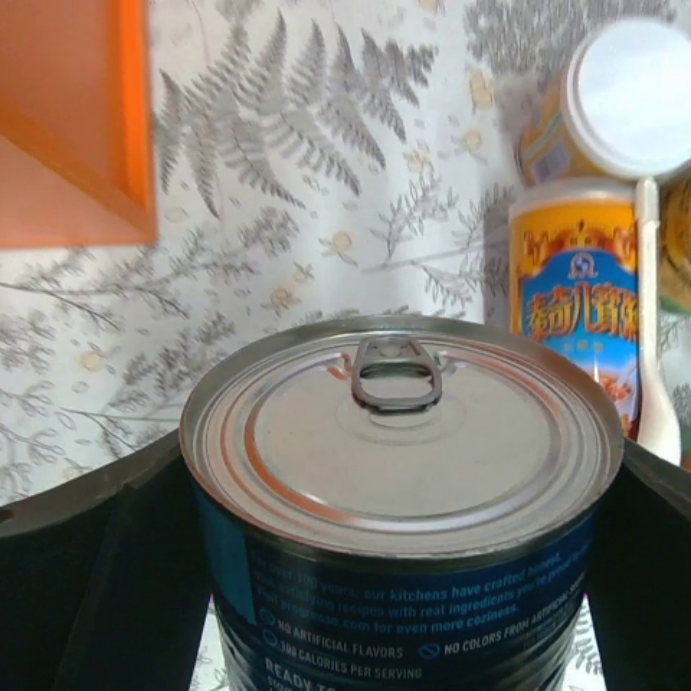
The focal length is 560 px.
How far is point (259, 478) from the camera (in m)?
0.09
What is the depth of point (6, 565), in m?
0.06
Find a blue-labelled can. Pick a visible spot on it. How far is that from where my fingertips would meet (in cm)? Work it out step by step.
Where the fingertips would meet: at (398, 423), depth ≈ 14.9 cm
Blue-labelled can: at (403, 474), depth ≈ 9.4 cm
Ahead = object depth − fingertip depth = 9.4 − 14.9 = -5.5 cm
Right of the fingertips ≈ 0.2 cm
Down from the fingertips ≈ 0.2 cm
Straight-line distance = √(ahead² + right² + down²) = √((-5.5)² + 0.2² + 0.2²) = 5.5 cm
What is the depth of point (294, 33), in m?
0.29
